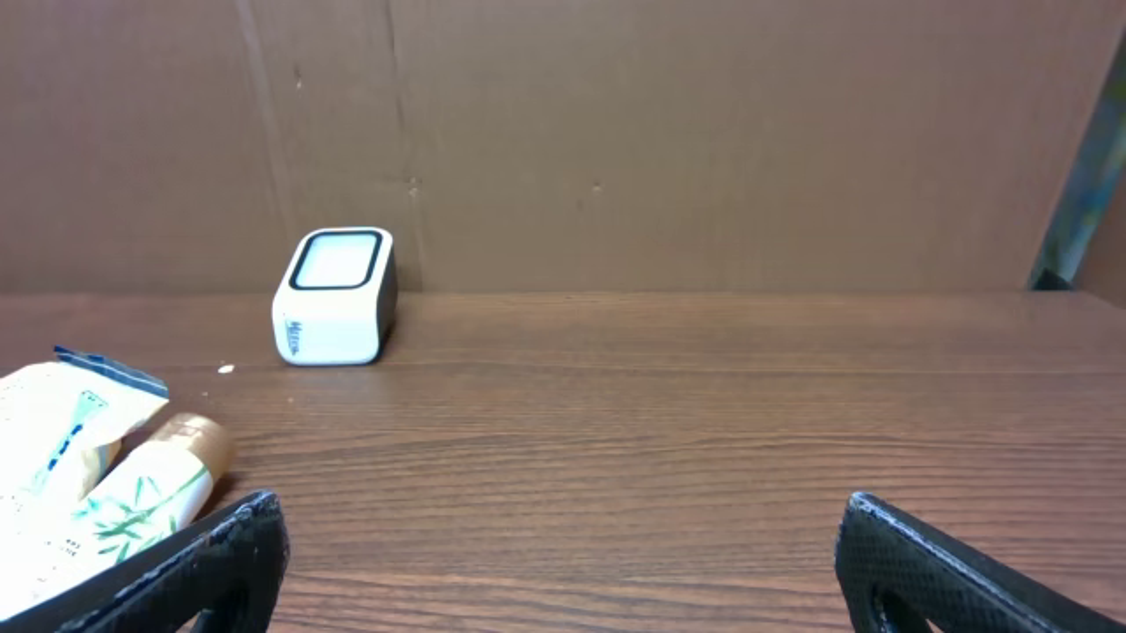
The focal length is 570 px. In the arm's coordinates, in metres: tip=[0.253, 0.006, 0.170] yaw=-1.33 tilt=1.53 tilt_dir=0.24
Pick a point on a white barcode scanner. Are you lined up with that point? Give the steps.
White barcode scanner: at (338, 291)
Going straight down, the gripper lands: below the picture
Gap right in the picture ≈ -0.196 m
Gap up in the picture ≈ 0.378 m
Picture right, in the arm's axes = (cos(yaw), sin(yaw)) = (cos(-1.33), sin(-1.33)) = (0.238, -0.971)
Picture up, in the arm's axes = (-sin(yaw), cos(yaw)) = (0.971, 0.238)
Move = gap right * picture right + gap up * picture up = -0.196 * (0.238, -0.971) + 0.378 * (0.971, 0.238) = (0.320, 0.280) m
Target = tip + move = (0.253, 0.006) + (0.320, 0.280) = (0.573, 0.286) m
Distance to move = sqrt(0.320^2 + 0.280^2) = 0.425 m
Lined up (within 0.02 m)? 0.425 >= 0.02, so no
